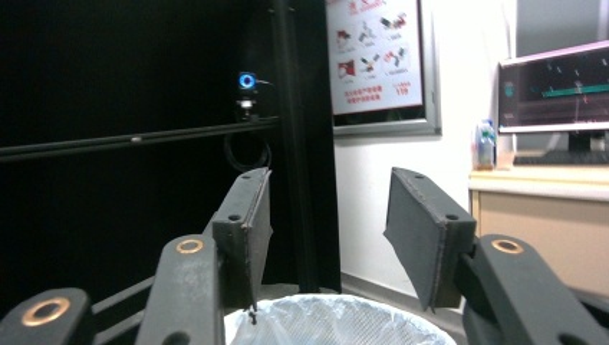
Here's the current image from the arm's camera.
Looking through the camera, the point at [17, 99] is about 91 cm away.
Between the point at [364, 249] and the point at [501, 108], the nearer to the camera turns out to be the point at [501, 108].
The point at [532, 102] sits 141 cm from the camera.
